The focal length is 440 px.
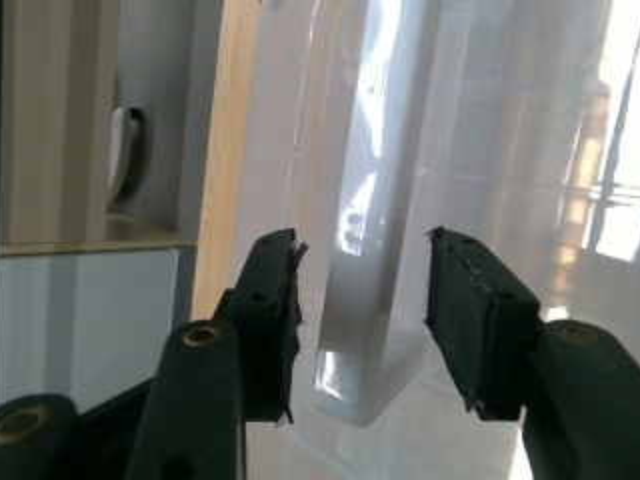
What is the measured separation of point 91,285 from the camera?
1.351 m

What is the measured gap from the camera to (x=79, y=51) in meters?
1.227

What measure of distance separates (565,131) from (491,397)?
238mm

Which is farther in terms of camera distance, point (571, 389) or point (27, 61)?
point (27, 61)

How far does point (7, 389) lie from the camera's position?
124.6 centimetres

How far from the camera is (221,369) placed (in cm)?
6.6

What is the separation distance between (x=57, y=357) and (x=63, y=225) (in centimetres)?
40.8

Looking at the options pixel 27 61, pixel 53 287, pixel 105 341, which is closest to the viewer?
pixel 27 61

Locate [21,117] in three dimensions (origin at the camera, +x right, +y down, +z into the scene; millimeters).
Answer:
(-807, -332, 1160)

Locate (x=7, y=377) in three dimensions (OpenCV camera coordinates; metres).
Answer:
(-0.903, 0.395, 1.240)

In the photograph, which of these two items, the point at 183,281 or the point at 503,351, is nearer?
the point at 503,351

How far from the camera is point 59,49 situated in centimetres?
119.2

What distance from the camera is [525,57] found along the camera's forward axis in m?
0.276

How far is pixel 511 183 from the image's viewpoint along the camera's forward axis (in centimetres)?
28.5

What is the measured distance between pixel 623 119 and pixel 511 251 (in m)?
0.098

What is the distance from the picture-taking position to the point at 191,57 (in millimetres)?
1585

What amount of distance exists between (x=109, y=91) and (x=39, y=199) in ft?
1.243
